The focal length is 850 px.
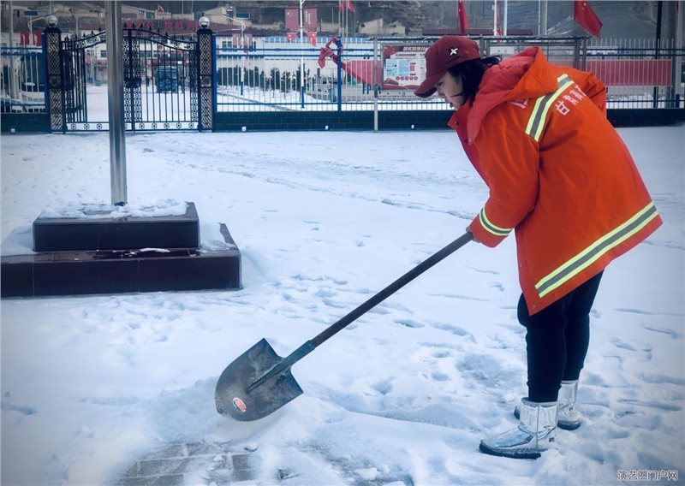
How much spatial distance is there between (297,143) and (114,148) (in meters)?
9.71

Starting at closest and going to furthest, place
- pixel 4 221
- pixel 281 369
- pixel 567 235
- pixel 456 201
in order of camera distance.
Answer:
1. pixel 567 235
2. pixel 281 369
3. pixel 4 221
4. pixel 456 201

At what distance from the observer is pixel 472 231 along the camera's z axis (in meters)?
2.91

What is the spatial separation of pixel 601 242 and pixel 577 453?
0.76m

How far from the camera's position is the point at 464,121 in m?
2.89

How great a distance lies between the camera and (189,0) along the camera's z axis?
180 ft

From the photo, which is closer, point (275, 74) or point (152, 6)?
point (275, 74)

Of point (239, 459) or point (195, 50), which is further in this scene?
point (195, 50)

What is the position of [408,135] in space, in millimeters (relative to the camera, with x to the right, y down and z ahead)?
(1326, -2175, 17188)

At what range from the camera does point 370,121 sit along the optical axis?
738 inches

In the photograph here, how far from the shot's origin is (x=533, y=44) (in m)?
17.6

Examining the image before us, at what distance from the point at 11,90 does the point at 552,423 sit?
21116 millimetres

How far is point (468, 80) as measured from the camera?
9.16ft

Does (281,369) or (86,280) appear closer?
(281,369)

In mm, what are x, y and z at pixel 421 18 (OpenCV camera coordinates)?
(4894, -13887, 52469)

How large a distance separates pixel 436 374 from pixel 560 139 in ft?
4.60

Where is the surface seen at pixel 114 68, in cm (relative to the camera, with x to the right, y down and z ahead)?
(-151, -116, 564)

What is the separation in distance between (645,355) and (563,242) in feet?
4.94

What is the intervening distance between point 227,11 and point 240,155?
4172 cm

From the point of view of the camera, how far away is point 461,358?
154 inches

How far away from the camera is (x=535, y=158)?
8.76 ft

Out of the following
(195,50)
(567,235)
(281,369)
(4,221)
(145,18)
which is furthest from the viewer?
(145,18)

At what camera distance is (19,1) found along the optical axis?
45.7 meters
